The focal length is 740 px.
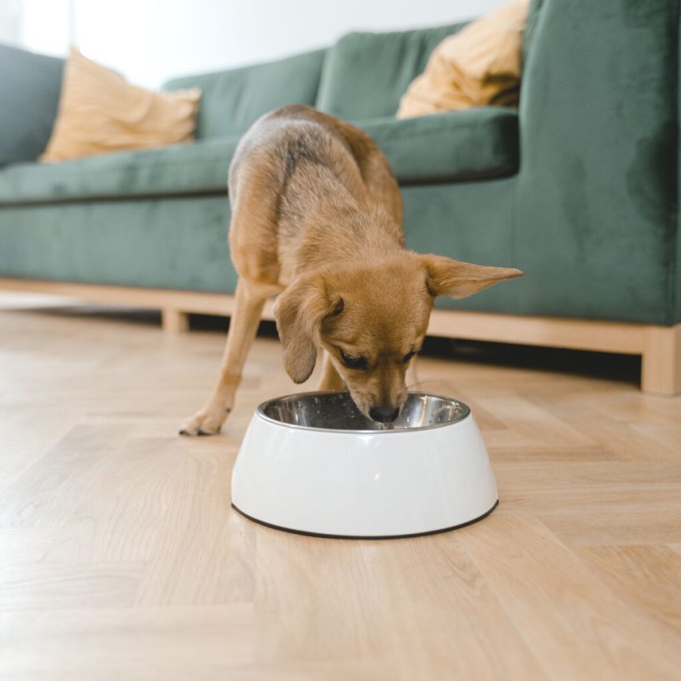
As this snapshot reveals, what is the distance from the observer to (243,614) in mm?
875

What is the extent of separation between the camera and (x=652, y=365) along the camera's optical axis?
212 centimetres

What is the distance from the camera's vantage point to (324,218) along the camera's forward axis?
166 centimetres

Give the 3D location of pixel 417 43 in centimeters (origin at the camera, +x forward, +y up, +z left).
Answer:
(353, 141, -36)

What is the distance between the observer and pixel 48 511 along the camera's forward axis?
4.03 feet

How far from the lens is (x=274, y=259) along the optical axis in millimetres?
1782

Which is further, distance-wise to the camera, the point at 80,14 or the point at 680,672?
the point at 80,14

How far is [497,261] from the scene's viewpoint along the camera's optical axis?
2.34 m

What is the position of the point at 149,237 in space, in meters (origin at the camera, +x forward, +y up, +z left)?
(3.32, 0.46, 0.85)

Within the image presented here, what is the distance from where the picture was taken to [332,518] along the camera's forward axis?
43.1 inches

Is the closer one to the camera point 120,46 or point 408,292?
point 408,292

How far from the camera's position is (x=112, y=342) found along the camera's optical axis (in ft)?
10.6

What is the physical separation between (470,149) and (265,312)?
1063mm

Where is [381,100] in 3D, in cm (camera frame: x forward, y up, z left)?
(356, 115, -20)

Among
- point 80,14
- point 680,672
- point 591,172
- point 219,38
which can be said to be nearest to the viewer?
point 680,672

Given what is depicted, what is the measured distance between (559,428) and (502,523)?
25.3 inches

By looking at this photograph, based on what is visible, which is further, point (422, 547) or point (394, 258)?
point (394, 258)

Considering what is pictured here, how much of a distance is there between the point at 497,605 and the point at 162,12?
5756 mm

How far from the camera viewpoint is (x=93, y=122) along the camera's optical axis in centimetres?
399

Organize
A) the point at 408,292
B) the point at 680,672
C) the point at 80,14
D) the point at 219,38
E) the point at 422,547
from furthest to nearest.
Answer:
the point at 80,14 > the point at 219,38 > the point at 408,292 > the point at 422,547 > the point at 680,672

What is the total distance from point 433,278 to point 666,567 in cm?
68

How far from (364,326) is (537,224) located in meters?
1.07

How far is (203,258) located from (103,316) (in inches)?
57.3
